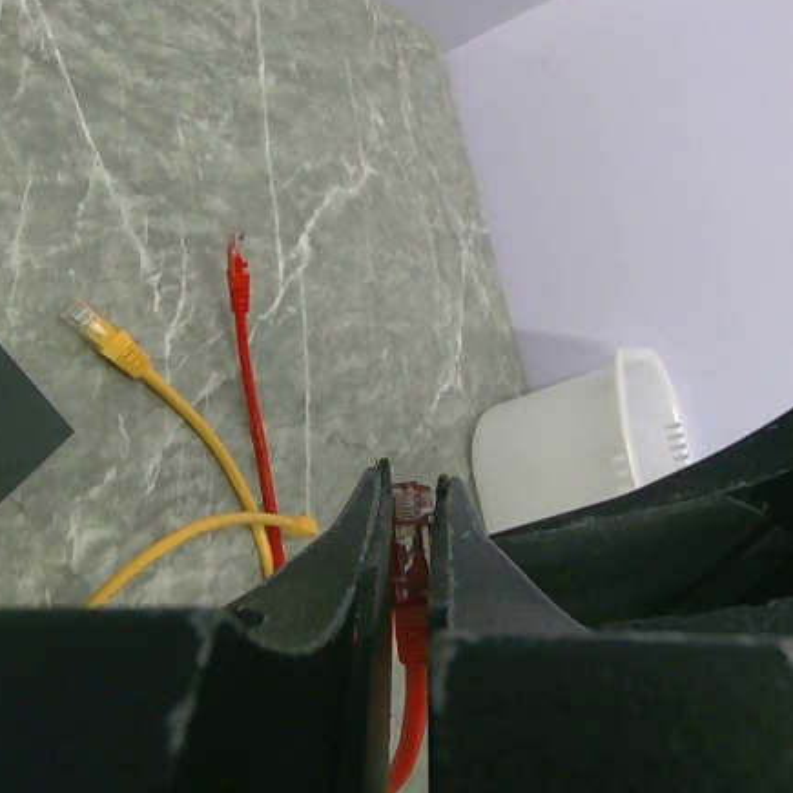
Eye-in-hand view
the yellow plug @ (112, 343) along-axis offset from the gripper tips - 13.3 cm
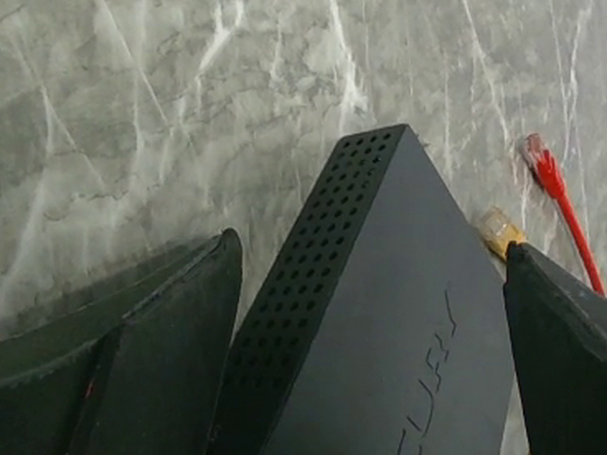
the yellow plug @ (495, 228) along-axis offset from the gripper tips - 8.1 cm
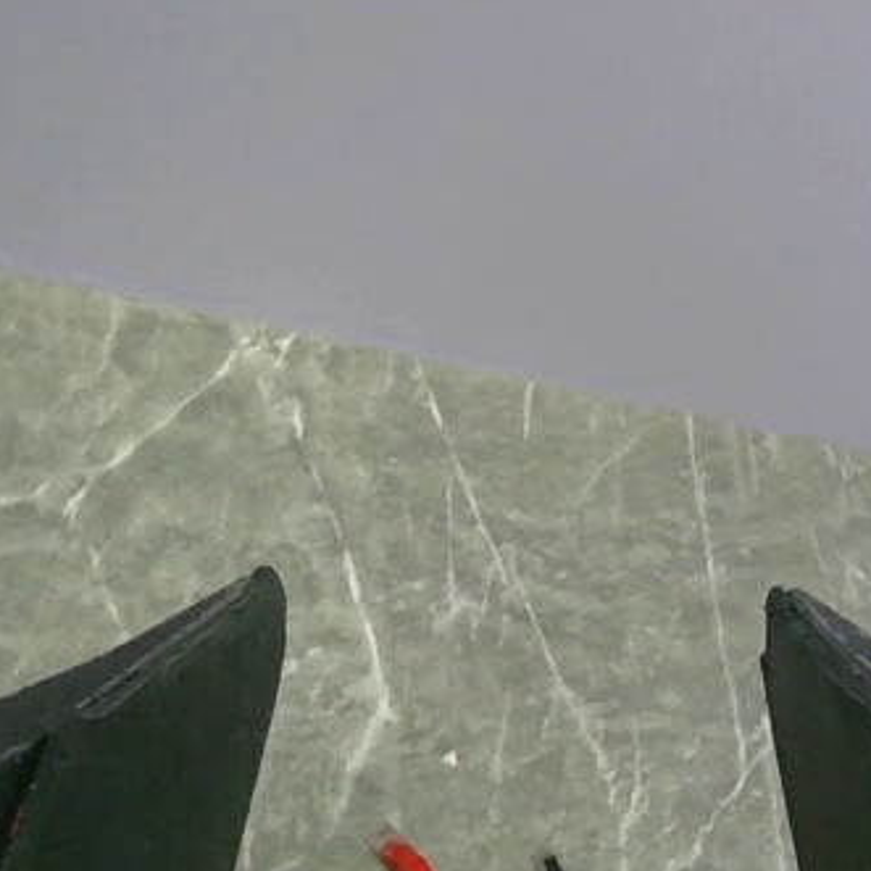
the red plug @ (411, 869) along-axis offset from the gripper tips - 7.9 cm
